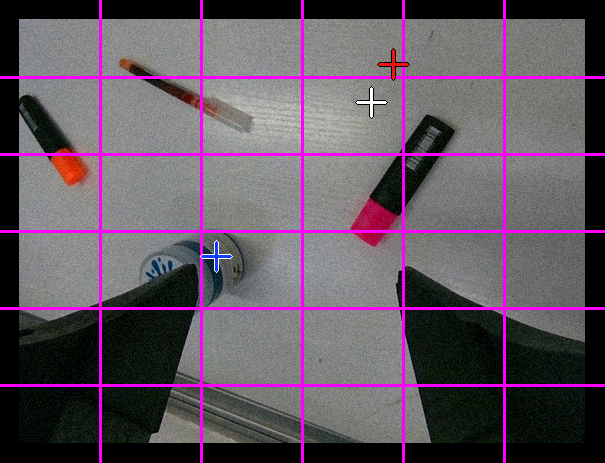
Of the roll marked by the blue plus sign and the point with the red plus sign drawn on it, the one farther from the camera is the roll marked by the blue plus sign.
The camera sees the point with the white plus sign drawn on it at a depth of 10.4 inches.
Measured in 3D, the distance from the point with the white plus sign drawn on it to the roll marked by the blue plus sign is 7.1 inches.
